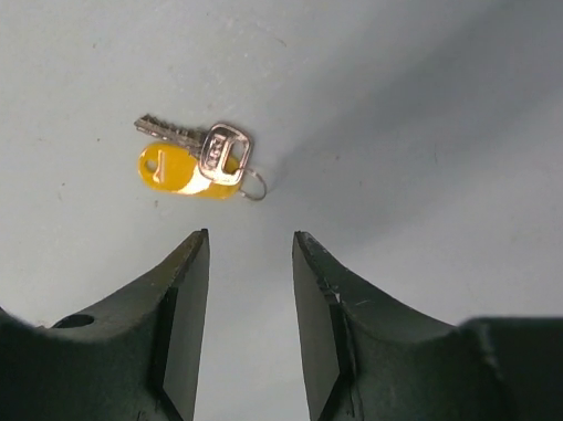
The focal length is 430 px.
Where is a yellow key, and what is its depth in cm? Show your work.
Pixel: (168, 168)
Edge pixels: (185, 195), (191, 155)
Size in the image = sqrt((191 - 185)**2 + (195 - 155)**2) = 40 px
Physical size ~ 1.9 cm
Depth = focal length * physical size / size in the image = 430 * 1.9 / 40 = 20.4 cm
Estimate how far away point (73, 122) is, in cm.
20.7
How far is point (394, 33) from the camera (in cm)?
16.5
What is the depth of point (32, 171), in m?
0.223
